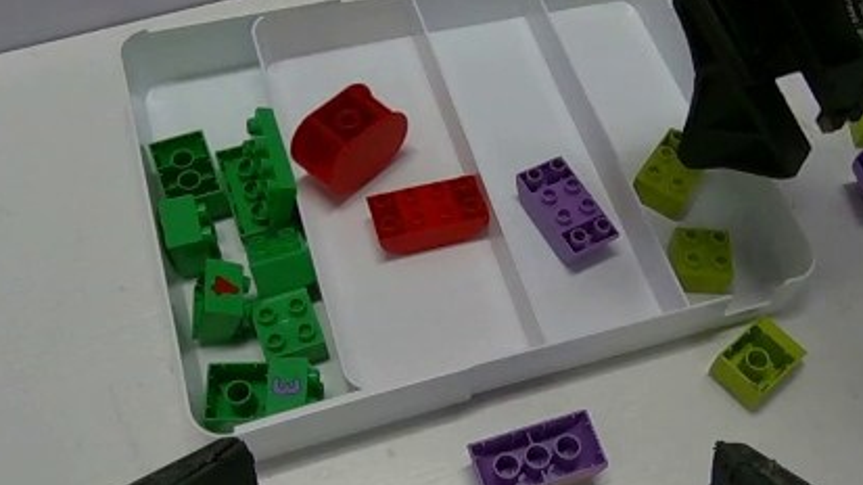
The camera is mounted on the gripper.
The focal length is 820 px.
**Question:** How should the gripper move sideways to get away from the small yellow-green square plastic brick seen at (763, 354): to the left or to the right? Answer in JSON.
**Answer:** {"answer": "left"}

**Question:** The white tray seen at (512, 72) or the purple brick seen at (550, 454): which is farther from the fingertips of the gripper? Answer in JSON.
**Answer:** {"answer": "white tray"}

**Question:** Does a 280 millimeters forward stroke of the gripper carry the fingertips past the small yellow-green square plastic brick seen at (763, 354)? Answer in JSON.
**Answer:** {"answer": true}

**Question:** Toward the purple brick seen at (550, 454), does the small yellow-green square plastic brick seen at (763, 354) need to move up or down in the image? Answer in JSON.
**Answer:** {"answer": "down"}

